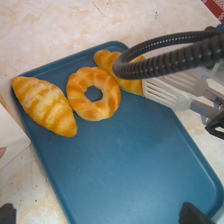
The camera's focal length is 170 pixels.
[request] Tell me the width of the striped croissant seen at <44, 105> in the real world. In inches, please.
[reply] approximately 2.5 in
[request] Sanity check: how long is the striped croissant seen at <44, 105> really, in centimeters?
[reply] approximately 11.7 cm
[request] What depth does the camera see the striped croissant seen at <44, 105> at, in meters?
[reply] approximately 0.267 m
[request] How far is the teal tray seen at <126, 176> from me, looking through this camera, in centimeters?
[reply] approximately 29.7 cm
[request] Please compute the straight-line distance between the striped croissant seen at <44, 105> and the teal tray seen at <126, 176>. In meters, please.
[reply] approximately 0.180 m
